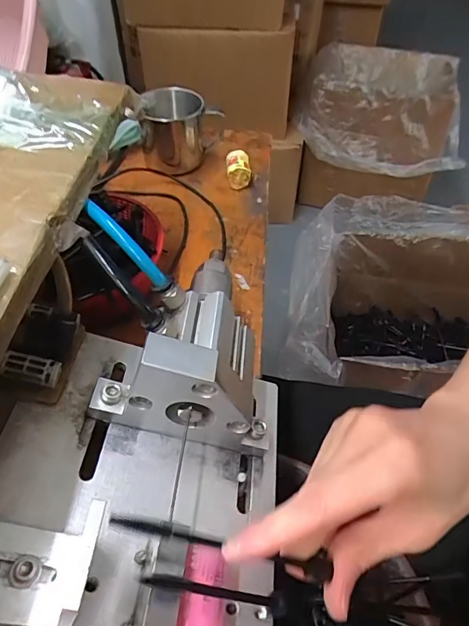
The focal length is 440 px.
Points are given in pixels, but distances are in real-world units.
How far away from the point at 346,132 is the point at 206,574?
1440mm

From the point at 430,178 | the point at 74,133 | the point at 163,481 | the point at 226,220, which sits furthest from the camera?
the point at 430,178

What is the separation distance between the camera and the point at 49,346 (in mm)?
258

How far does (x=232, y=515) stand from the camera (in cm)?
24.8

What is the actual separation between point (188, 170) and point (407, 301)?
0.723 metres

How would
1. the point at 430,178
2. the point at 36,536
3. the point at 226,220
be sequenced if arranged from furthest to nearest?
the point at 430,178, the point at 226,220, the point at 36,536

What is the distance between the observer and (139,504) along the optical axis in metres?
0.236

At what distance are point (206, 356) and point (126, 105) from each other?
0.662 ft

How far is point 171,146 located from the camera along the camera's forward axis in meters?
0.494

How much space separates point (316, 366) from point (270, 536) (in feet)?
1.735

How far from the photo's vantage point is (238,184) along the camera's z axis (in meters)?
0.488

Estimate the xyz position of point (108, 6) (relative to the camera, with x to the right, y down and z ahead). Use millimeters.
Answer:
(-414, -1011, 1464)

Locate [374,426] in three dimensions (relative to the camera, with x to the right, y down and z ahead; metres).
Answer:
(0.061, 0.049, 0.192)

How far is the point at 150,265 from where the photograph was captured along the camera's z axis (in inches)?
9.67

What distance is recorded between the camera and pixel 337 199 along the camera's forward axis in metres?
0.874

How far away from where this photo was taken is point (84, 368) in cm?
27.4

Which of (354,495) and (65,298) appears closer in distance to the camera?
(354,495)

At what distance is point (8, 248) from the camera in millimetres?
199

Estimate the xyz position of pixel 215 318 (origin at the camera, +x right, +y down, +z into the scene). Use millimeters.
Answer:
(-11, 3, 252)

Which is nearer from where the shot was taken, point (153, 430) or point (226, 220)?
point (153, 430)

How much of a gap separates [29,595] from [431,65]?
1.693m

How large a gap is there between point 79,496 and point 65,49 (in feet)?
6.251
